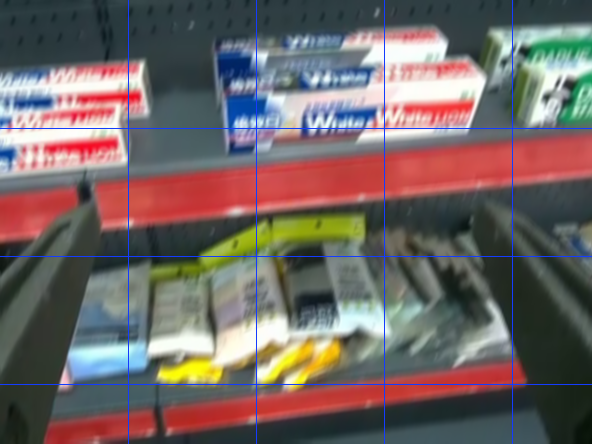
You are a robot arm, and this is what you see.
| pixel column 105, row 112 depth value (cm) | 41.0 |
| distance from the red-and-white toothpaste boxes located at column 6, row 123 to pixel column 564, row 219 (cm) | 99.8 |
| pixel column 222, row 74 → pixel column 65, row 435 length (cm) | 56.7 |
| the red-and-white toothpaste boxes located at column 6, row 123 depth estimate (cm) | 39.6 |
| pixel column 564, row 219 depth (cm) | 103.0 |
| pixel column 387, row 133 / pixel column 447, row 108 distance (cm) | 5.5 |
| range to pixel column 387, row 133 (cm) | 46.2 |
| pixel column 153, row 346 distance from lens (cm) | 72.3 |
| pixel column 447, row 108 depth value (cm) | 45.8 |
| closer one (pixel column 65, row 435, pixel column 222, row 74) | pixel column 222, row 74 |
